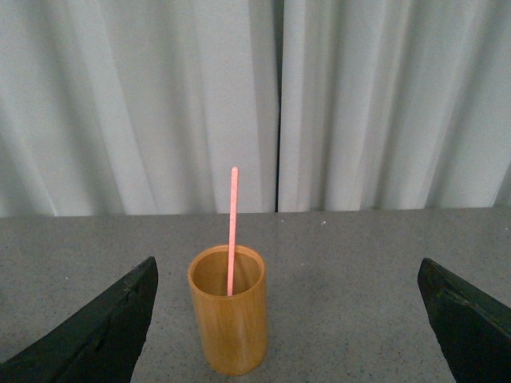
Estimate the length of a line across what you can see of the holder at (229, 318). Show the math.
Real size ≈ 7.4 cm
Opposite edges: (195, 310), (266, 309)
Apparent size = √((266 - 195)² + (310 - 309)²) = 71 px
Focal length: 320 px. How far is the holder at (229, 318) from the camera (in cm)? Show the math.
Distance from the camera = focal length · real size / apparent size = 320 · 7.4 / 71 = 33.4 cm
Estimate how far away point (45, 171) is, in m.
0.61
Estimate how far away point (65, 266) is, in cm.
52.8
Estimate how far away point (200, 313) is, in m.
0.32
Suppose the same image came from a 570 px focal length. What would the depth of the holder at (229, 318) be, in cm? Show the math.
Distance from the camera = focal length · real size / apparent size = 570 · 7.4 / 71 = 59.4 cm
